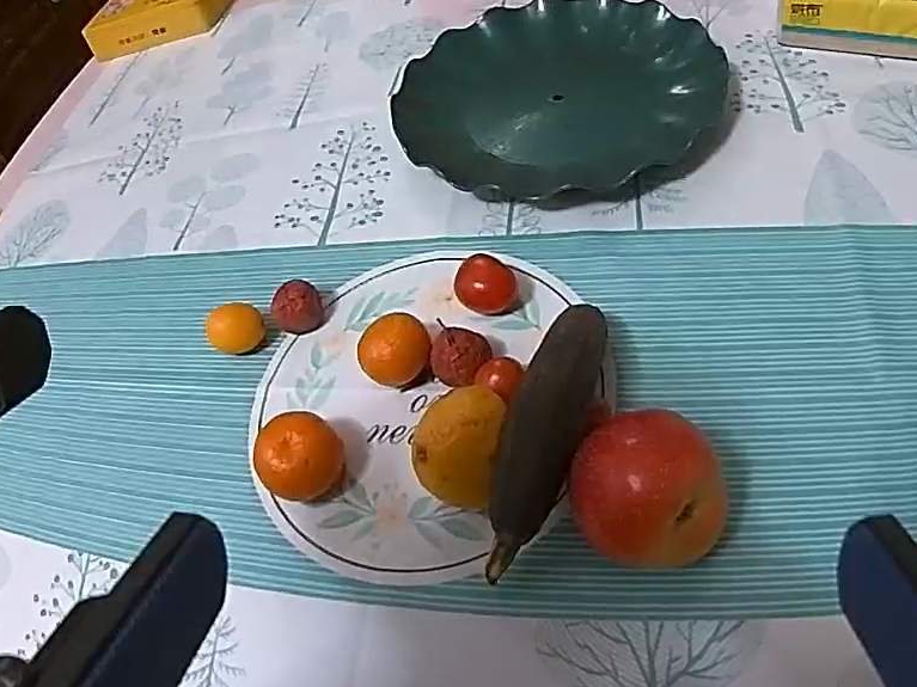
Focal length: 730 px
If something struck the red-yellow apple seen at (646, 478) on its left as seen in the photo, would the red-yellow apple seen at (646, 478) move toward the edge or the middle of the frame?
the edge
Cutting the print down the middle and keeping only the right piece, would you still have most of the red-yellow apple seen at (646, 478)?
yes
